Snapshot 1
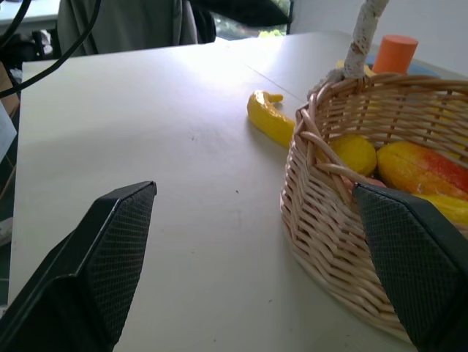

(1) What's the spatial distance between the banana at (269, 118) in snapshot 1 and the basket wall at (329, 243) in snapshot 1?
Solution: 19.9 centimeters
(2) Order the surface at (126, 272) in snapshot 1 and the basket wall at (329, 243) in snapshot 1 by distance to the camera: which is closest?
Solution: The surface at (126, 272) in snapshot 1
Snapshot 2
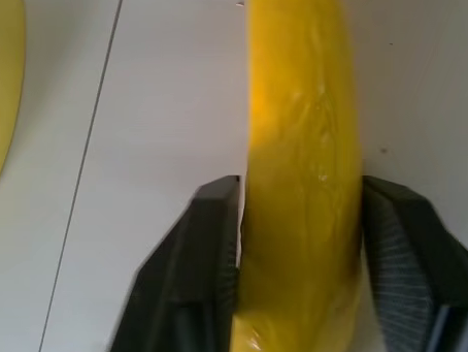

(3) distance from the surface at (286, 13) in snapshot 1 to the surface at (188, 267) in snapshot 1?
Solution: 17.9 centimeters
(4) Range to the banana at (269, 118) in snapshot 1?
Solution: 35.1 centimeters
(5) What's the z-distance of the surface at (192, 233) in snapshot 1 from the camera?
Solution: 24.2 centimeters
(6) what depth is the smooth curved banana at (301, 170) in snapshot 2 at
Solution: 8.0 centimeters
